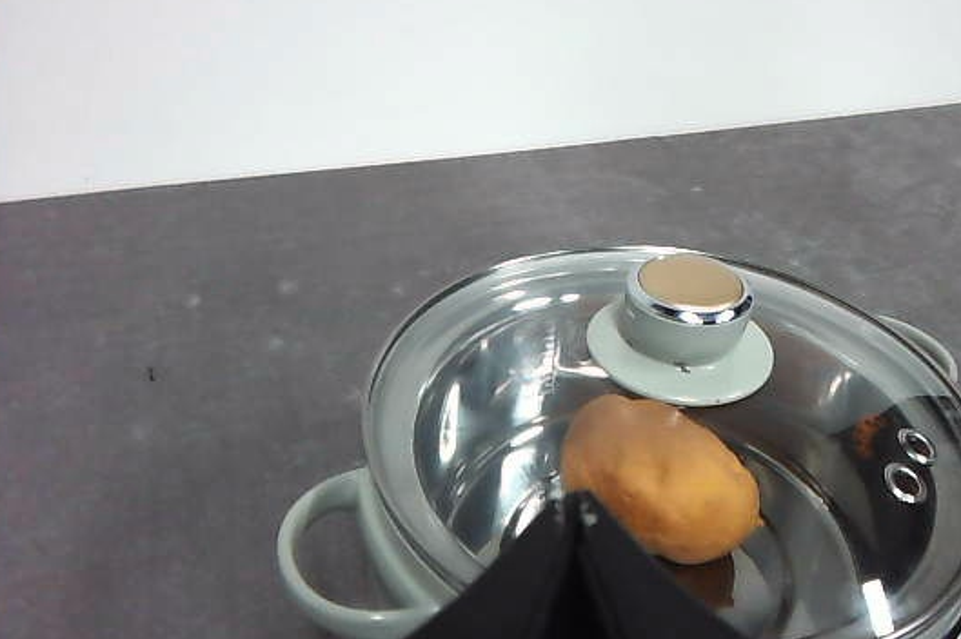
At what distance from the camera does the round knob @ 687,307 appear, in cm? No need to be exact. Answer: The round knob @ 687,307 lies at roughly 28 cm from the camera.
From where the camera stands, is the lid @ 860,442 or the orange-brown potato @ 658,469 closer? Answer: Of the two, the lid @ 860,442 and the orange-brown potato @ 658,469, the one nearest the camera is the orange-brown potato.
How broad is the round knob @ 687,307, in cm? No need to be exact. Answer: Edge to edge, the round knob @ 687,307 spans 4 cm.
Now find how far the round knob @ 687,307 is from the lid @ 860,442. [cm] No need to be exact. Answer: The distance of the lid @ 860,442 from the round knob @ 687,307 is about 14 cm.
